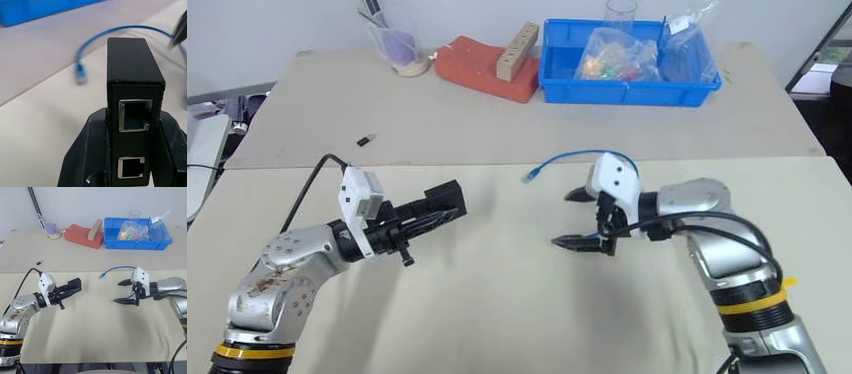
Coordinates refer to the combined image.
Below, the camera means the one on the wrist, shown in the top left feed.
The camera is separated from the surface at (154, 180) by 8 cm.
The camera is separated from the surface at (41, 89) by 25 cm.
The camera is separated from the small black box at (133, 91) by 7 cm.
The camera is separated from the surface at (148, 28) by 40 cm.
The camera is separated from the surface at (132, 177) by 8 cm.
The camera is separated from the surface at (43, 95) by 24 cm.
